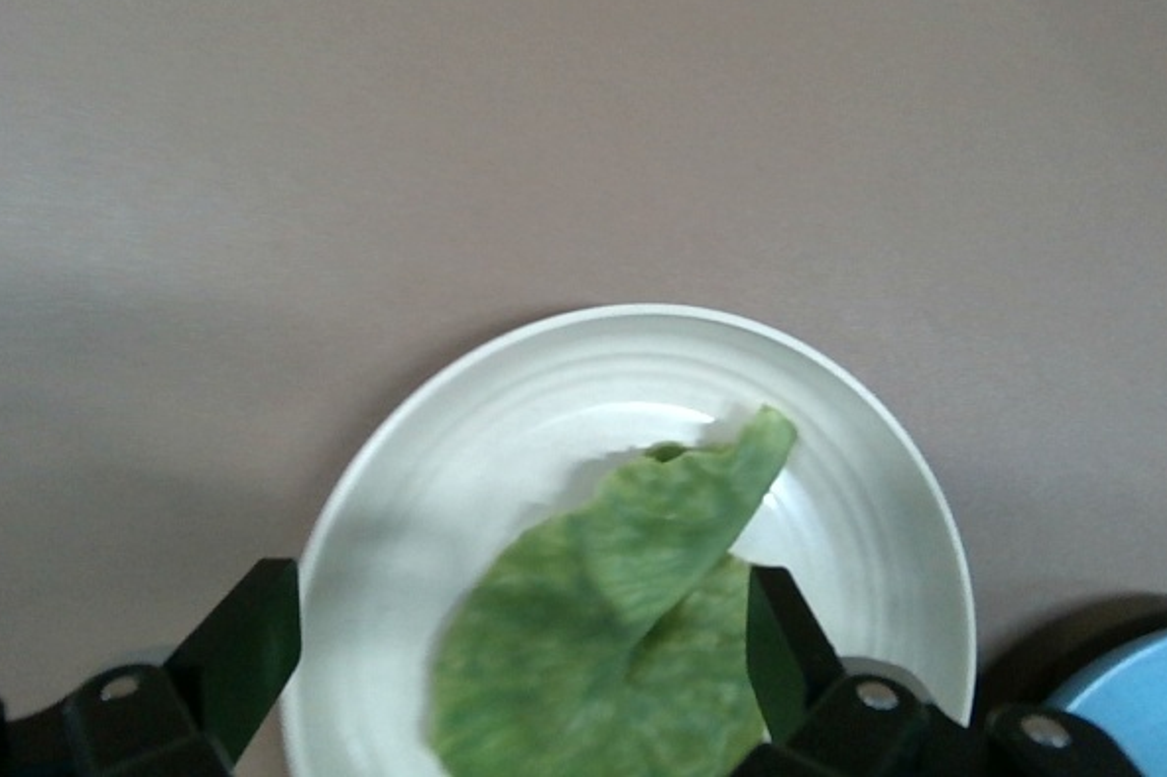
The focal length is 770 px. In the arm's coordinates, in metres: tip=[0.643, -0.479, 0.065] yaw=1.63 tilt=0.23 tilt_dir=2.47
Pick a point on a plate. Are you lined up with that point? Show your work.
Plate: pixel (451, 463)
Spot straight below the gripper: (507, 541)
Error right in the image: about -0.017 m
Error up in the image: about 0.024 m
Image right, in the arm's axes = (cos(yaw), sin(yaw)) = (cos(1.63), sin(1.63)) = (-0.059, 0.998)
Image up, in the arm's axes = (-sin(yaw), cos(yaw)) = (-0.998, -0.059)
Move = error right * image right + error up * image up = -0.017 * (-0.059, 0.998) + 0.024 * (-0.998, -0.059) = (-0.023, -0.018) m
Target = tip + move = (0.643, -0.479) + (-0.023, -0.018) = (0.620, -0.497) m
Distance to move = sqrt((-0.023)^2 + (-0.018)^2) = 0.029 m
Lined up (within 0.02 m)? 0.029 >= 0.02, so no
